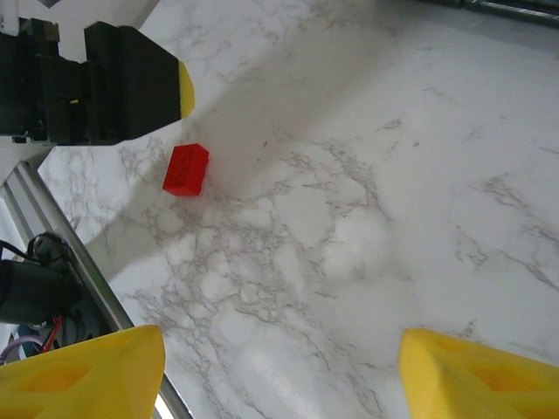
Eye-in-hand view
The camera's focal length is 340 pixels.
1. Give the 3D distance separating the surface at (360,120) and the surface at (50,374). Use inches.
I'd say 10.4 inches.
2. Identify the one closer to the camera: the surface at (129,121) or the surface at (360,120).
The closer one is the surface at (129,121).
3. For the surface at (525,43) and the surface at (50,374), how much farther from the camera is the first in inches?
The gap is 6.6 inches.
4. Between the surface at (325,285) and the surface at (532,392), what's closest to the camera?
It looks like the surface at (532,392) is nearer.
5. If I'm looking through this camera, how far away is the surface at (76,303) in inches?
Maybe 14.3 inches.
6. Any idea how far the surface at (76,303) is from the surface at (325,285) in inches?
It comes to 11.0 inches.
